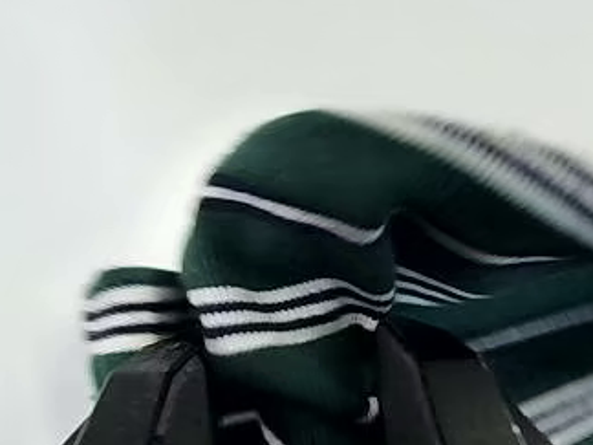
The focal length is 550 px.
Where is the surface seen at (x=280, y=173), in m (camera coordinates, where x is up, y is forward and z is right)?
(0.007, 0.089, -0.003)

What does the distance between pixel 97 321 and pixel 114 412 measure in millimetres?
39

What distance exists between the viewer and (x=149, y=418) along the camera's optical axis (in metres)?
0.063

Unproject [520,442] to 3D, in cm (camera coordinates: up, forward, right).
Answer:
(-2.5, 6.2, 2.5)

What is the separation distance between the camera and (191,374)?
7.4 cm

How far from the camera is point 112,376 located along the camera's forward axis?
2.80 inches

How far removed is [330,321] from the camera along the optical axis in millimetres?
86

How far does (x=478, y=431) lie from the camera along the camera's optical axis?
62mm

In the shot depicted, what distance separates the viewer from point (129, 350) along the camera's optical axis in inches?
3.58

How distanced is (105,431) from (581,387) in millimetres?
97

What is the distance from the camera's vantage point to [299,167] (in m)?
0.089

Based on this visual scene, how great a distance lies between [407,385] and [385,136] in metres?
0.040

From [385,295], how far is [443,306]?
0.022 metres

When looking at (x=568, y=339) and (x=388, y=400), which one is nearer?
(x=388, y=400)

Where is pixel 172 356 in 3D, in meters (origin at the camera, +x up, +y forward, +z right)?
(-0.019, 0.077, -0.018)

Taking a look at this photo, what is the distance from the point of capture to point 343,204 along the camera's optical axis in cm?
8.8

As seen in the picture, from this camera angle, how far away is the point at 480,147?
0.092m

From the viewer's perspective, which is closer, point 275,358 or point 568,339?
point 275,358

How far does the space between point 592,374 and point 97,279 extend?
0.104 m

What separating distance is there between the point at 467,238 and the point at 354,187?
0.077 feet
